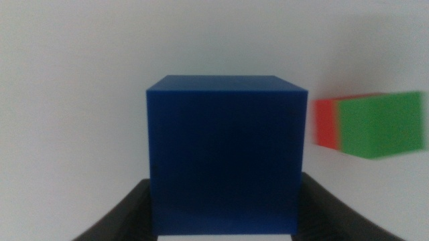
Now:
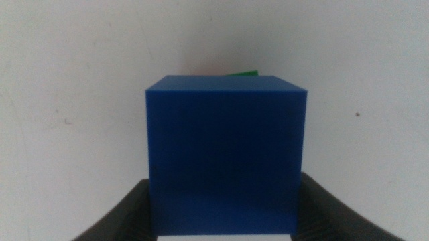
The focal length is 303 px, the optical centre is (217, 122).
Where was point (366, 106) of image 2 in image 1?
out of view
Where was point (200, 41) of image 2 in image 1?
[341, 64]
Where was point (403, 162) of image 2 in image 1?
out of view
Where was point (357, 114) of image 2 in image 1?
out of view
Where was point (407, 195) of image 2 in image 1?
out of view
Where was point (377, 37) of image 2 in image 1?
out of view
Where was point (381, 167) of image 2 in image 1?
out of view
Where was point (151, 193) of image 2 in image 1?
on the gripper
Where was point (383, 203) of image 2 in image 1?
out of view
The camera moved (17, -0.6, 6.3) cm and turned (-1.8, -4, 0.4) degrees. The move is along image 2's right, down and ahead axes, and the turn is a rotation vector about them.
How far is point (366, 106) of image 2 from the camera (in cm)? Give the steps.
Same point in image 1: out of view, so can't triangulate
Estimated depth ≈ 25.9 cm
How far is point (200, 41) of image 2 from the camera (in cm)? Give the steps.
Same point in image 1: (341, 64)
Lens distortion: small
With the camera's turn undone = (341, 64) rotated by (1.8, 4, -0.4) degrees = (367, 51)
Parallax in x = 367 − 200 = 167 px
Pixels from centre = 367 − 217 = 150 px
Depth = (focal length × move right − pixels from centre × move ahead) / parallax = (303 × 17 − 150 × 6.3) / 167 = (5151 − 945) / 167 = 4206 / 167 = 25.2 cm
